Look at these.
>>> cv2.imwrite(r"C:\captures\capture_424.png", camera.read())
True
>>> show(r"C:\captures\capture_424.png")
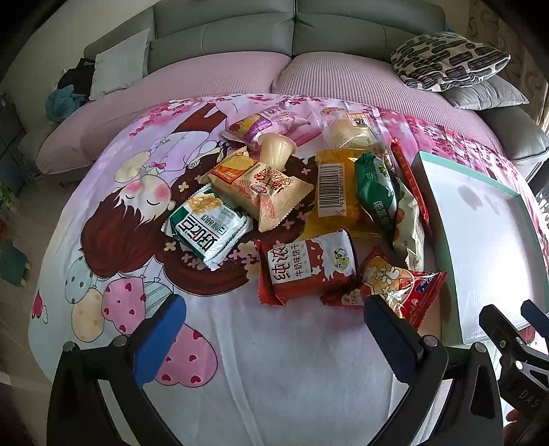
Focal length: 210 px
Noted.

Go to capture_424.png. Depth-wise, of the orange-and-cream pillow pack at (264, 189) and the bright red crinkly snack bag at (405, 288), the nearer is the bright red crinkly snack bag.
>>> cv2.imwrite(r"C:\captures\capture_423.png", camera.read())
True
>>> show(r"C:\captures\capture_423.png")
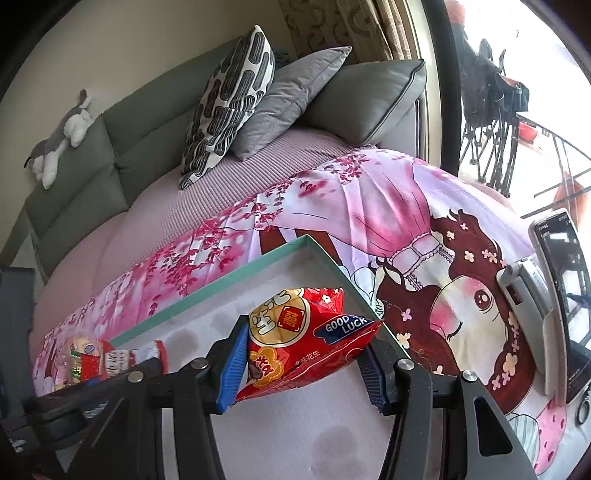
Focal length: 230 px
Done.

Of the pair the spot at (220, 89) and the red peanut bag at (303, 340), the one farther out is the spot at (220, 89).
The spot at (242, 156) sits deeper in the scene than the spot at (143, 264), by 123 millimeters.
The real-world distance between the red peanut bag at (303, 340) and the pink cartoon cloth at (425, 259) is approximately 158 millimeters.
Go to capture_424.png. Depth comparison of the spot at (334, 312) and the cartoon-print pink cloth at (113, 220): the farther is the cartoon-print pink cloth at (113, 220).
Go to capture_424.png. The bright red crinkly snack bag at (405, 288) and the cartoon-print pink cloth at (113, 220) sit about 307 millimeters from each other.
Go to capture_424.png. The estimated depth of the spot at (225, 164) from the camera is 207 millimeters.
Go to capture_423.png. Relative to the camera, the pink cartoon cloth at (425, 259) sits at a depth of 194 millimeters.
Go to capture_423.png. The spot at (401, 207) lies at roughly 251 millimeters from the camera.
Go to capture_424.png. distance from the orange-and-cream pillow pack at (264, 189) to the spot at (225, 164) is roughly 59 millimeters
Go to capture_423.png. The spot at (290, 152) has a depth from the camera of 449 millimeters.
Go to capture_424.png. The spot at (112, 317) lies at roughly 154 millimeters from the camera.
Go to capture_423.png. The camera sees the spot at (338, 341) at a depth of 91 millimeters.
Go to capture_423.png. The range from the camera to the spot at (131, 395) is 52 millimeters.
